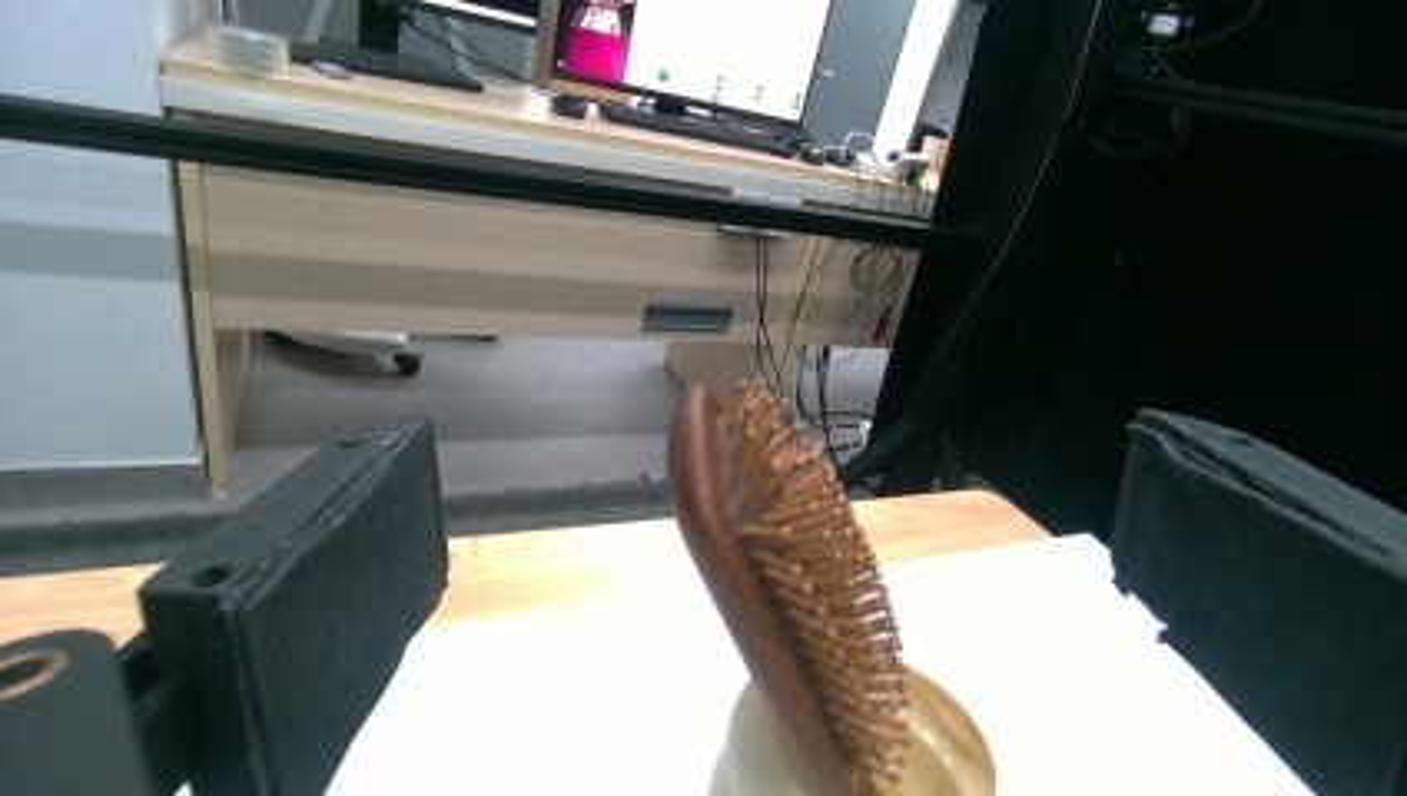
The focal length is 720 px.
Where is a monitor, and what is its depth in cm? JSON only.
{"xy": [715, 58], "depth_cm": 163.3}
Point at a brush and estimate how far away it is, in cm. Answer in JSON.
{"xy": [774, 538], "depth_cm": 17.2}
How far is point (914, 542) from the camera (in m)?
0.561
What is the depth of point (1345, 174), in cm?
104.0
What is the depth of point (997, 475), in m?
1.628
